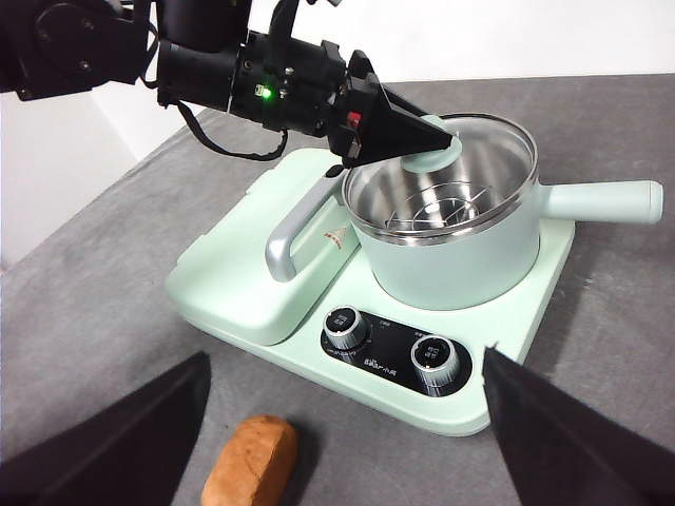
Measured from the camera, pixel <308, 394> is 44.5 cm away.
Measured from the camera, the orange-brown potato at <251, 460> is 36.4 cm away.
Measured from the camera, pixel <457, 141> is 38.3 cm away.
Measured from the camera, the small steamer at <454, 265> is 35.6 cm away.
